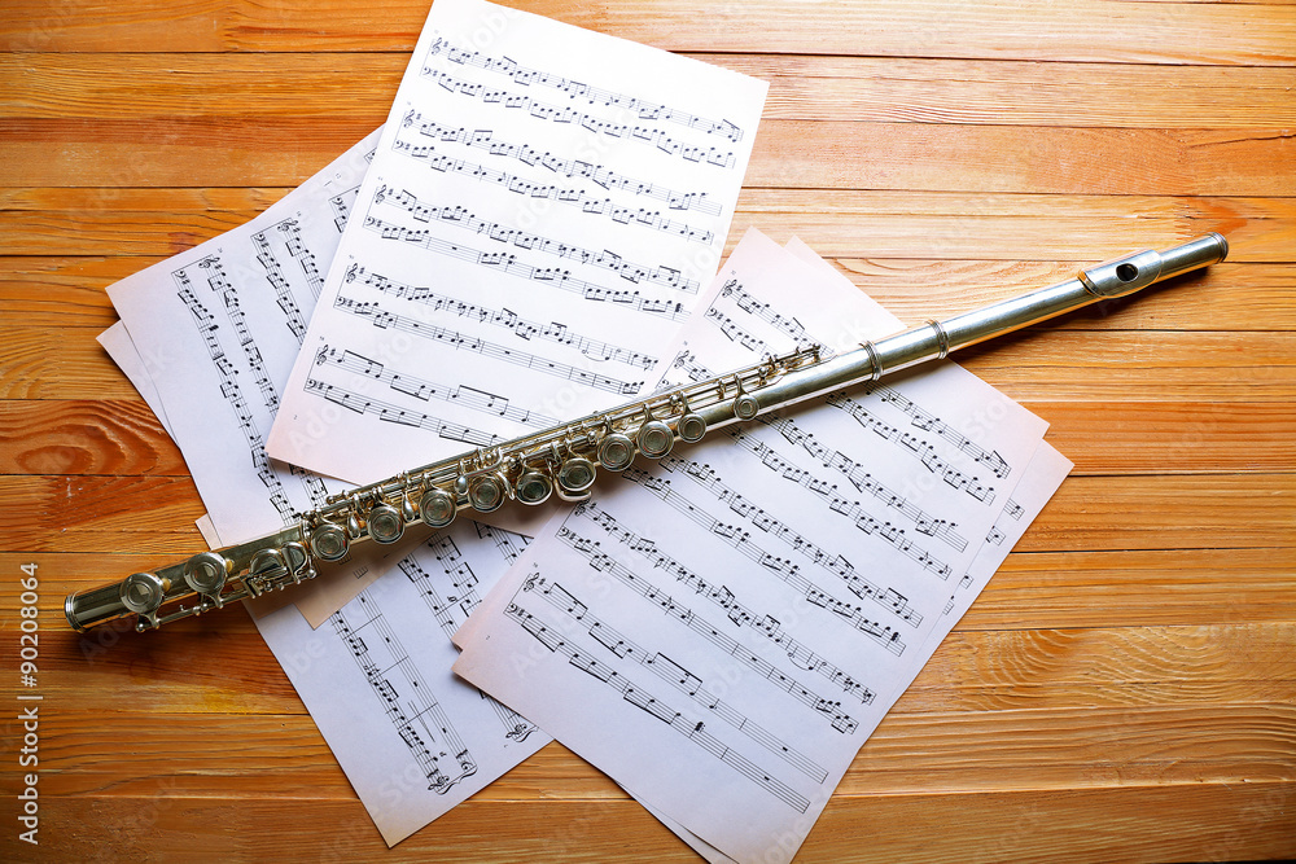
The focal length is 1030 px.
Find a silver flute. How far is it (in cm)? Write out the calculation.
Pixel: (592, 451)
Edges: (71, 622), (1222, 241)
Apparent size = √((1222 - 71)² + (622 - 241)²) = 1212 px
Real size ≈ 67.0 cm
Distance from the camera = focal length · real size / apparent size = 1030 · 67.0 / 1212 = 56.9 cm
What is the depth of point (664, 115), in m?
0.613
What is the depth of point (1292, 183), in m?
0.638
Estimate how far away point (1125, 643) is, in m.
0.602
